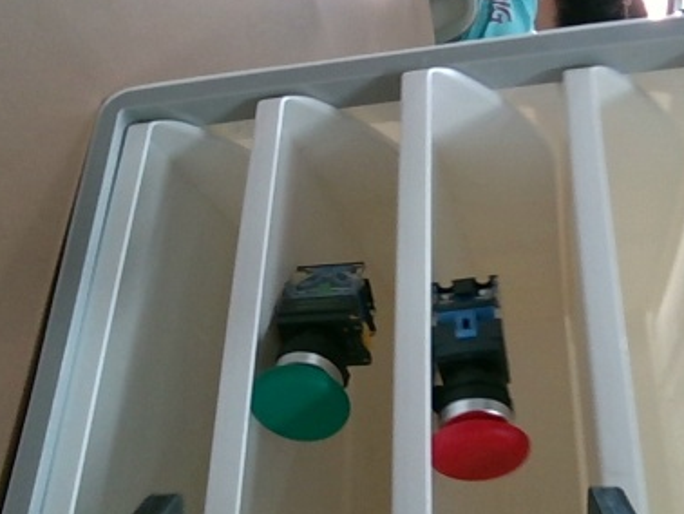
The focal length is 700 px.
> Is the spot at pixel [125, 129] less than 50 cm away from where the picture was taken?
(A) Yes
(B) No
(A)
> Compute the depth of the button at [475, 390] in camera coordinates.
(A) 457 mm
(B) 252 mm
(B)
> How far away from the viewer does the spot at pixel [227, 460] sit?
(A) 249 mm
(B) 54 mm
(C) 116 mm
(A)
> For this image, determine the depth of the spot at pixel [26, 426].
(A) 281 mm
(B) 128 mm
(A)
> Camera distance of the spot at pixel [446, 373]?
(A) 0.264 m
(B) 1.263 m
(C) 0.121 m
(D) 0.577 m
(A)
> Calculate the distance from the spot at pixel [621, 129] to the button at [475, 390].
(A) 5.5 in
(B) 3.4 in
(A)
